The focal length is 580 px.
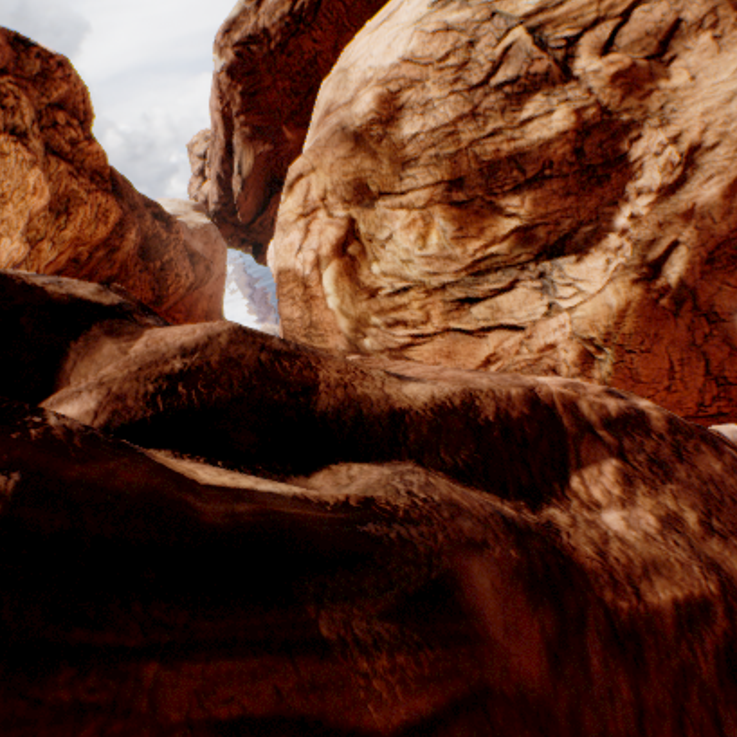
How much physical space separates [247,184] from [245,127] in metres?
4.17

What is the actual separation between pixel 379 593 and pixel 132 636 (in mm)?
1622

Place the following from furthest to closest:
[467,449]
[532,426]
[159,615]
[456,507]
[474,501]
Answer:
[532,426]
[467,449]
[474,501]
[456,507]
[159,615]

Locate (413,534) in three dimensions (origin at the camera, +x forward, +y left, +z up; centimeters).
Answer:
(395, -30, -117)

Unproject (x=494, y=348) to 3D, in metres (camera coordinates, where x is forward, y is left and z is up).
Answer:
(25.32, -5.14, 0.63)

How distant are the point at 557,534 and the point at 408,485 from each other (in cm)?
154

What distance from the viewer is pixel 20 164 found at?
2416cm

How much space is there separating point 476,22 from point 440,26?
5.05 feet

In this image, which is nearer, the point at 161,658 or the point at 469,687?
the point at 161,658

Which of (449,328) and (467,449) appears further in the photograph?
(449,328)

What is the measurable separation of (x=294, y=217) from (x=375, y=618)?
27.8 metres

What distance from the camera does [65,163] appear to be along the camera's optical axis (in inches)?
1142

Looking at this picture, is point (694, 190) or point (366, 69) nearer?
point (694, 190)

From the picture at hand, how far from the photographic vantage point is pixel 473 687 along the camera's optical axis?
335 centimetres

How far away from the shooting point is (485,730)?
327 centimetres

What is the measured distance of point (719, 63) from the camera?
25.7 m

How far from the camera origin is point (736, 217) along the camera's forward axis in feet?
76.7

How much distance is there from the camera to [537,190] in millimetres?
25528

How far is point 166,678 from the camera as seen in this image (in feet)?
7.23

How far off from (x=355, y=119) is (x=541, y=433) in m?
24.8

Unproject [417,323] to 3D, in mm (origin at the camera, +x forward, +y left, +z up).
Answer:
(26428, -2007, 1791)

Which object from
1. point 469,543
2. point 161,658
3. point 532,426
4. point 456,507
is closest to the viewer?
point 161,658

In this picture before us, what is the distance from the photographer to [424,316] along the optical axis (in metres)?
26.3
